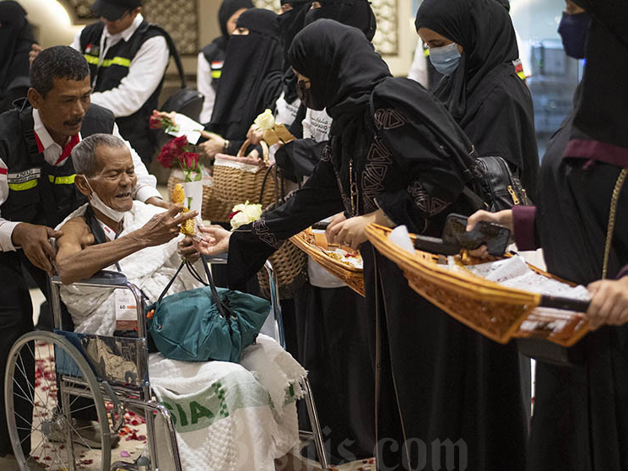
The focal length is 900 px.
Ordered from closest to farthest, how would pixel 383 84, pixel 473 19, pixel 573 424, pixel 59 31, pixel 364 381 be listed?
pixel 573 424
pixel 383 84
pixel 473 19
pixel 364 381
pixel 59 31

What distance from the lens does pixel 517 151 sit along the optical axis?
9.16ft

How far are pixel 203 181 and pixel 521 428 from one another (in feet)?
7.15

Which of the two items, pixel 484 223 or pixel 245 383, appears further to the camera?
pixel 245 383

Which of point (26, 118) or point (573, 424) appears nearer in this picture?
point (573, 424)

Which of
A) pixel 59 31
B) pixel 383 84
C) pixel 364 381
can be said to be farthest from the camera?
pixel 59 31

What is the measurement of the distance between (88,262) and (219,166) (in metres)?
1.08

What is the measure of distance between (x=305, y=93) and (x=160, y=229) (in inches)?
24.3

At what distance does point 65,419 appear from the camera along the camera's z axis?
297cm

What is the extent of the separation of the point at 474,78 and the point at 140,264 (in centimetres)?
129

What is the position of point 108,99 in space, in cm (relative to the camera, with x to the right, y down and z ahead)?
(-115, -77, 507)

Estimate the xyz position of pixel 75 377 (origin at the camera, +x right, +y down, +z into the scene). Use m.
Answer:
(-0.77, 0.46, 2.90)

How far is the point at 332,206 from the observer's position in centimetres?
277

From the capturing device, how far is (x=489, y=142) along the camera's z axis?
2.79 metres

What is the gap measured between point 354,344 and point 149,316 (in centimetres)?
97

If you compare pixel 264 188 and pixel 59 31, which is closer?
pixel 264 188

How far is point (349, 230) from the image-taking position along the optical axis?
7.86 feet

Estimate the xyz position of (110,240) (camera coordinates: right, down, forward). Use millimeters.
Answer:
(-678, 18, 3002)

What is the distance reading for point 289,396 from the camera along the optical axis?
111 inches

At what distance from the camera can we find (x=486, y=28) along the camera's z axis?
9.45 feet

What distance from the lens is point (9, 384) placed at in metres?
3.11

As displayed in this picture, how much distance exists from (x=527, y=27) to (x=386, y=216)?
891 centimetres

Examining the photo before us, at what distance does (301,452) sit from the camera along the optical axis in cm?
345
